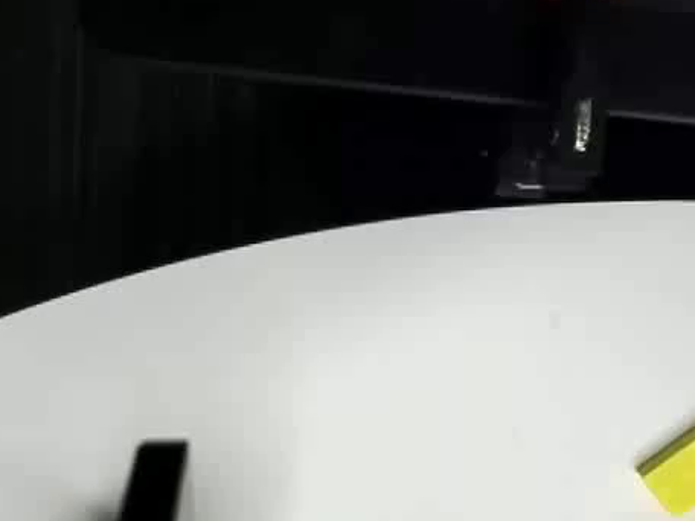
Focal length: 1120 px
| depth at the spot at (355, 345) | 23.5in. |
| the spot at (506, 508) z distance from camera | 23.5in. |
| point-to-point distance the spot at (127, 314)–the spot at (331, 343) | 4.4in. |
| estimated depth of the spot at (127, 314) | 23.5in. |
